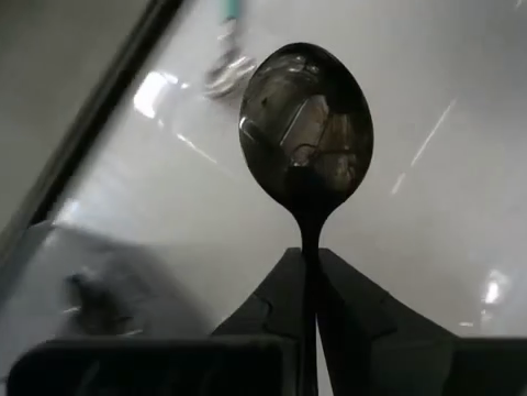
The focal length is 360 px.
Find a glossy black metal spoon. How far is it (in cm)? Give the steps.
Location: (306, 123)
Endpoints: (254, 176), (364, 97)
Size in the image = sqrt((364 - 254)^2 + (176 - 97)^2) = 135 px
Real size ≈ 3.6 cm
Distance = focal length * real size / size in the image = 360 * 3.6 / 135 = 9.6 cm
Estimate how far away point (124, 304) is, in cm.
30.2
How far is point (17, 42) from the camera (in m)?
1.906
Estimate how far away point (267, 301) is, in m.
0.071
